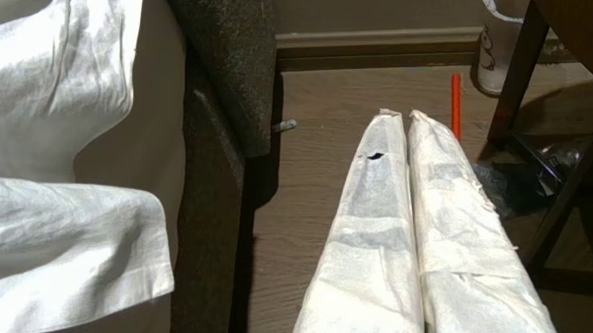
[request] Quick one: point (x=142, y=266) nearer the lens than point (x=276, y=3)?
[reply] yes
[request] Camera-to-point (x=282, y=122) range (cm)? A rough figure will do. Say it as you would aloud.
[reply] ninety-eight centimetres
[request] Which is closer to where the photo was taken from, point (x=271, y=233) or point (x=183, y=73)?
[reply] point (x=183, y=73)
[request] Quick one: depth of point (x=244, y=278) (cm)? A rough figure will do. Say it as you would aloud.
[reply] eighty-three centimetres
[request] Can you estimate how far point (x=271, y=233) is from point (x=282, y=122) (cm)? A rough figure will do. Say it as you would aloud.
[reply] twenty-one centimetres
